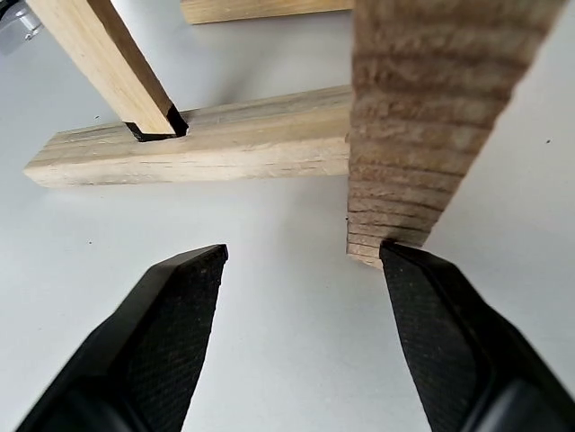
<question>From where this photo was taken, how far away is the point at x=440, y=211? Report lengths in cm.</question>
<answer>approximately 7.7cm</answer>
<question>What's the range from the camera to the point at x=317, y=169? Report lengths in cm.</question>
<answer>approximately 13.1cm</answer>
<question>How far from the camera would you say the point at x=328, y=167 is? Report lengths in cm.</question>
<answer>approximately 12.9cm</answer>
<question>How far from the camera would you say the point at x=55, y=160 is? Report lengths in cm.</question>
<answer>approximately 16.5cm</answer>
